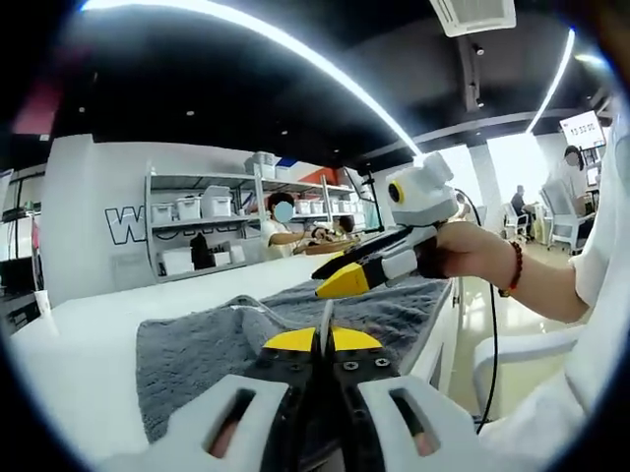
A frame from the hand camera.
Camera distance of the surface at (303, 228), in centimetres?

421 centimeters

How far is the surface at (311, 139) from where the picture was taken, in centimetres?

371 centimeters

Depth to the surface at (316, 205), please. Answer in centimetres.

369 centimeters

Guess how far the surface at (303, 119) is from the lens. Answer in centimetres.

307 centimeters

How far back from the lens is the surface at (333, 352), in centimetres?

9 centimeters

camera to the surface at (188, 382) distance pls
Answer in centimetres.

12 centimeters

